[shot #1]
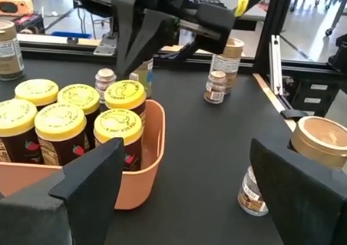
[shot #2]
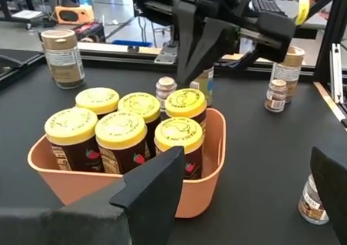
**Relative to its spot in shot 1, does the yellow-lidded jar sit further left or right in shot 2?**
right

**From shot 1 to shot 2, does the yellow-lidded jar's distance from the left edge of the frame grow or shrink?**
grow

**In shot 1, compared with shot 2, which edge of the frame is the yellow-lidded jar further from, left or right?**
right

